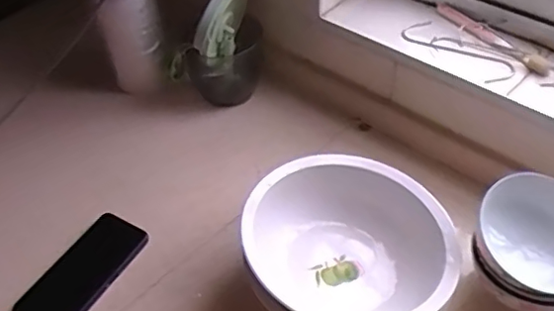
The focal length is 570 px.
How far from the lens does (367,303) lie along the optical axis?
0.618 metres

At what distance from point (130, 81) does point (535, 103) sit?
0.617m

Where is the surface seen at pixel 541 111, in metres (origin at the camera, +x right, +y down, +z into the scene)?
(0.312, -0.052, 0.692)

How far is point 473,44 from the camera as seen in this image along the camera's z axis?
766 millimetres

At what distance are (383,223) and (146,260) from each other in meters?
0.299

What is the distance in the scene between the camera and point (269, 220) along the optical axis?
25.26 inches

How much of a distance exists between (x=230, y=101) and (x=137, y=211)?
24.7cm

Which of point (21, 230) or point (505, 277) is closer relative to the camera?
point (505, 277)

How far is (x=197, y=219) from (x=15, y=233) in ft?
0.819

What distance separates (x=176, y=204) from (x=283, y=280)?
0.897 feet

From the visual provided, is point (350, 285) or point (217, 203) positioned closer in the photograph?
point (350, 285)

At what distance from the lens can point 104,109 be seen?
0.912 meters

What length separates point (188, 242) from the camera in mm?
732

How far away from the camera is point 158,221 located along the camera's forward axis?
79.1 centimetres

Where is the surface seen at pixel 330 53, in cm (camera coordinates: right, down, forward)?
(8.0, -15.1, 85.2)

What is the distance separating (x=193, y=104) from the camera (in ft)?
3.036

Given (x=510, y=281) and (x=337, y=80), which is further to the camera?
(x=337, y=80)

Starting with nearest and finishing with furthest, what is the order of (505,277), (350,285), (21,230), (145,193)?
(505,277), (350,285), (21,230), (145,193)

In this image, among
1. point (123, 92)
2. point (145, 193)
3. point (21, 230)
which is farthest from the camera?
point (123, 92)

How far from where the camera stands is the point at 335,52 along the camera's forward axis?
0.848m

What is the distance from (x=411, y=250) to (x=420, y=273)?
0.101 feet

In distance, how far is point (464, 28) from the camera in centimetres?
77.9

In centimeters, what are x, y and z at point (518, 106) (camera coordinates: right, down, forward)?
(29.4, -6.0, 71.2)
